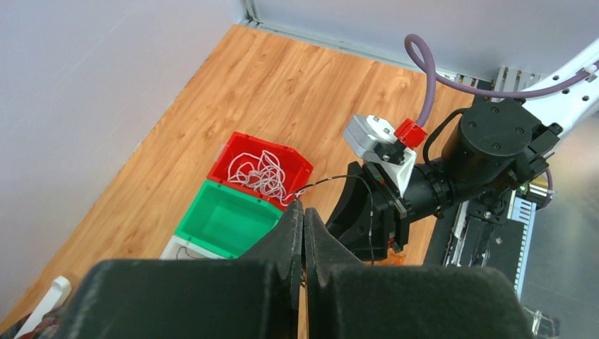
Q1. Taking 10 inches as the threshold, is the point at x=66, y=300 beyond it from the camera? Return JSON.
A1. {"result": true}

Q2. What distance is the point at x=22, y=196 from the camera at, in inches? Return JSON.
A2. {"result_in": 21.8}

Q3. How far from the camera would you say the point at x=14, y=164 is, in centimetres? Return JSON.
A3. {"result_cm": 52.3}

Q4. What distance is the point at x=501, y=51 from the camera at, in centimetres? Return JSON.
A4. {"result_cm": 72.3}

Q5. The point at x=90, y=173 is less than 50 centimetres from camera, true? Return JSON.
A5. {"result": false}

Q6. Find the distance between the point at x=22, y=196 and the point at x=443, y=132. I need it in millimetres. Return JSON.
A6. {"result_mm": 853}

